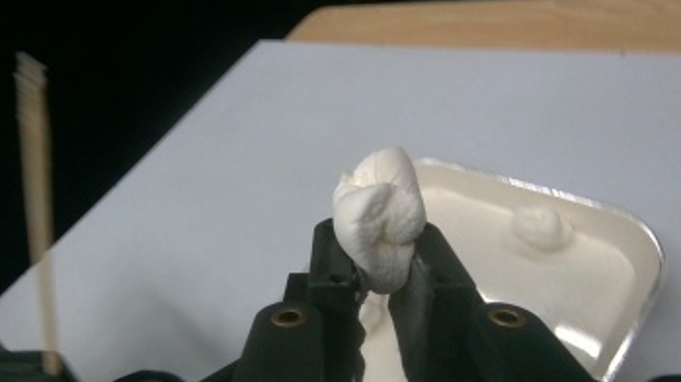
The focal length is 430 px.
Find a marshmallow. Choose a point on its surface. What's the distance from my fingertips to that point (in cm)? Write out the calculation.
Where the fingertips would meet: pixel (364, 254), depth ≈ 11.2 cm
Marshmallow: pixel (379, 215), depth ≈ 9.0 cm
Forward = object depth - fingertip depth = 9.0 - 11.2 = -2.2 cm
Right of the fingertips ≈ 0.1 cm
Down from the fingertips ≈ -1.0 cm
Distance = √(forward² + right² + down²) = √((-2.2)² + 0.1² + (-1.0)²) = 2.4 cm
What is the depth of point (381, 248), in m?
0.09
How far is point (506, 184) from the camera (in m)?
0.22
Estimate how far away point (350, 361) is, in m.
0.08
